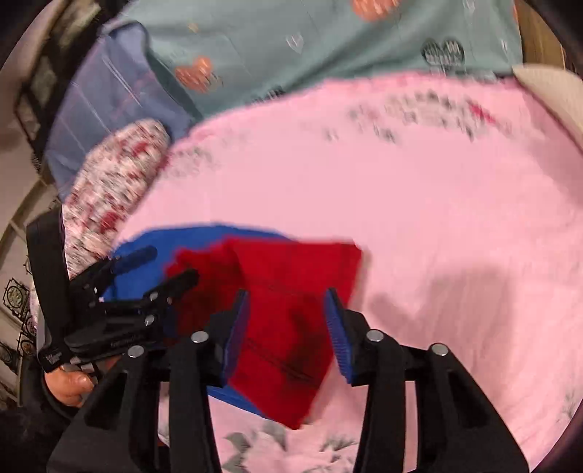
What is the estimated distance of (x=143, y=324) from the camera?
4.50 inches

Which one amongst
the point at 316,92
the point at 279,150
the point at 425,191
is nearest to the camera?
the point at 425,191

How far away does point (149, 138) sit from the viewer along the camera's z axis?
2.000ft

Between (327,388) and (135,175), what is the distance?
73.3 centimetres

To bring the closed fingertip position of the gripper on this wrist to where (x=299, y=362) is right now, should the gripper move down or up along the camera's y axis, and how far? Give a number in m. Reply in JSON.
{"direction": "down", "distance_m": 0.051}

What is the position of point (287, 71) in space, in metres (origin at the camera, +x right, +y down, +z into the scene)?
(-0.001, -0.489, 0.522)

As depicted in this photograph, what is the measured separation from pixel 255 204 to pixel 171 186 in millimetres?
348

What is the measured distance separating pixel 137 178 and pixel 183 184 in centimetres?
23.1

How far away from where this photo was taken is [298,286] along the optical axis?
6.96 inches

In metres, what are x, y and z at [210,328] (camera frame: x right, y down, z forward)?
(-0.032, 0.037, 0.083)

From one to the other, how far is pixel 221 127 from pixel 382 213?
596 millimetres

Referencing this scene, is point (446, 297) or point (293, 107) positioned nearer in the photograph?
point (446, 297)

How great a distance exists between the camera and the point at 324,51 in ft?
1.472

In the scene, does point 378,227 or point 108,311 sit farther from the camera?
point 378,227

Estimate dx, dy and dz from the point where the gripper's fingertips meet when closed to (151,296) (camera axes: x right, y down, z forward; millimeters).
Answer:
(-99, 5, 5)

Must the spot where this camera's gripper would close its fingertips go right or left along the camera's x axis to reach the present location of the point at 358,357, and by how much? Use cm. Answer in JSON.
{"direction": "right", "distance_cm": 2.4}

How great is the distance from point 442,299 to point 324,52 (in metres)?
0.636

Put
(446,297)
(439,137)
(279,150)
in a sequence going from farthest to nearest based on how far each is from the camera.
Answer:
(279,150), (439,137), (446,297)

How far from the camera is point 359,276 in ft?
0.629

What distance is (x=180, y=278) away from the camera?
6.49 inches

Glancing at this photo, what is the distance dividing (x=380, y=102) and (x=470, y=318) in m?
0.445

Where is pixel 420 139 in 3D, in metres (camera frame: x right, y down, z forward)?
(0.204, -0.151, 0.276)

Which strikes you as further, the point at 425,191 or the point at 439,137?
the point at 439,137

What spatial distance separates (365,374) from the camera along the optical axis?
0.063 m

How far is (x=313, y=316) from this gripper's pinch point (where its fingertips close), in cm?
4.1

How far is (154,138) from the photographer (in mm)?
624

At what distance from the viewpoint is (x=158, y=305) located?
134 mm
